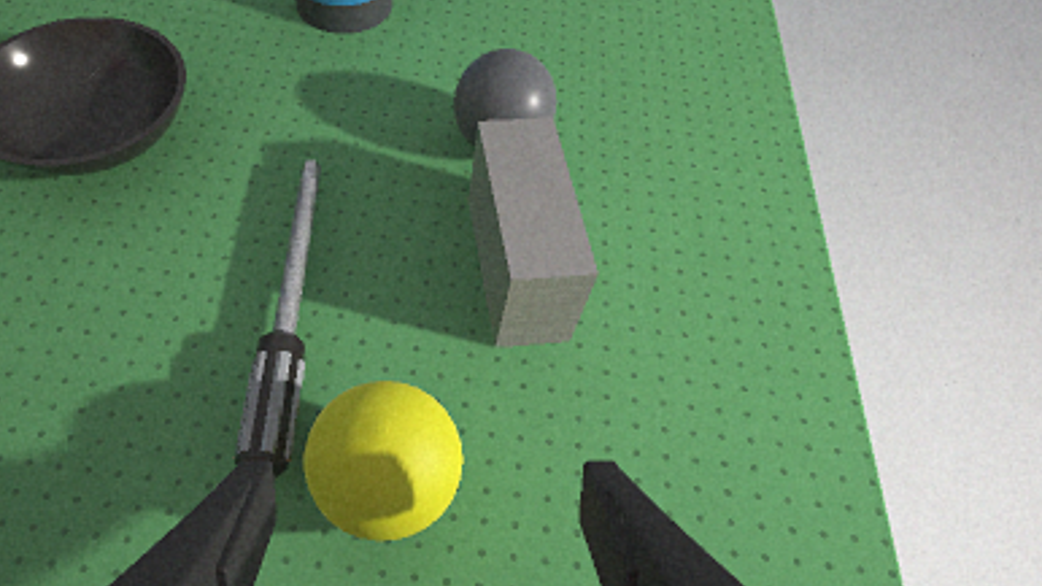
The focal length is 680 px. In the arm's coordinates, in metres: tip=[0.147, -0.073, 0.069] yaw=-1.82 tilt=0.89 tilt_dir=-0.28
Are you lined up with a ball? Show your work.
Ball: at (381, 460)
Going straight down, the gripper lands at: (421, 552)
Offset right in the image ≈ -0.012 m
Offset up in the image ≈ 0.014 m
Image right, in the arm's axes = (cos(yaw), sin(yaw)) = (cos(-1.82), sin(-1.82)) = (-0.247, -0.969)
Image up, in the arm's axes = (-sin(yaw), cos(yaw)) = (0.969, -0.247)
Move = offset right * image right + offset up * image up = -0.012 * (-0.247, -0.969) + 0.014 * (0.969, -0.247) = (0.017, 0.008) m
New position = tip + move = (0.147, -0.073) + (0.017, 0.008) = (0.164, -0.065) m
Length of the move = sqrt(0.017^2 + 0.008^2) = 0.019 m
Lined up (within 0.02 m)? 0.019 < 0.02, so yes
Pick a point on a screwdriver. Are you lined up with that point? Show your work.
Screwdriver: at (282, 349)
Going straight down, the gripper lands at: (421, 552)
Offset right in the image ≈ -0.047 m
Offset up in the image ≈ 0.062 m
Image right, in the arm's axes = (cos(yaw), sin(yaw)) = (cos(-1.82), sin(-1.82)) = (-0.247, -0.969)
Image up, in the arm's axes = (-sin(yaw), cos(yaw)) = (0.969, -0.247)
Move = offset right * image right + offset up * image up = -0.047 * (-0.247, -0.969) + 0.062 * (0.969, -0.247) = (0.072, 0.030) m
New position = tip + move = (0.147, -0.073) + (0.072, 0.030) = (0.219, -0.043) m
Length of the move = sqrt(0.072^2 + 0.030^2) = 0.078 m
Lined up (within 0.02 m)? 0.078 >= 0.02, so no
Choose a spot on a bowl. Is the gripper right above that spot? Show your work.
Bowl: at (74, 95)
Going straight down, the gripper lands at: (421, 552)
Offset right in the image ≈ -0.154 m
Offset up in the image ≈ 0.196 m
Image right, in the arm's axes = (cos(yaw), sin(yaw)) = (cos(-1.82), sin(-1.82)) = (-0.247, -0.969)
Image up, in the arm's axes = (-sin(yaw), cos(yaw)) = (0.969, -0.247)
Move = offset right * image right + offset up * image up = -0.154 * (-0.247, -0.969) + 0.196 * (0.969, -0.247) = (0.228, 0.101) m
New position = tip + move = (0.147, -0.073) + (0.228, 0.101) = (0.375, 0.028) m
Length of the move = sqrt(0.228^2 + 0.101^2) = 0.249 m
Lined up (within 0.02 m)? 0.249 >= 0.02, so no
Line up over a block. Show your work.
Block: at (527, 233)
Going straight down, the gripper lands at: (421, 552)
Offset right in the image ≈ 0.033 m
Offset up in the image ≈ 0.092 m
Image right, in the arm's axes = (cos(yaw), sin(yaw)) = (cos(-1.82), sin(-1.82)) = (-0.247, -0.969)
Image up, in the arm's axes = (-sin(yaw), cos(yaw)) = (0.969, -0.247)
Move = offset right * image right + offset up * image up = 0.033 * (-0.247, -0.969) + 0.092 * (0.969, -0.247) = (0.081, -0.055) m
New position = tip + move = (0.147, -0.073) + (0.081, -0.055) = (0.228, -0.128) m
Length of the move = sqrt(0.081^2 + (-0.055)^2) = 0.098 m
Lined up before the move (within 0.02 m)? 0.098 >= 0.02, so no
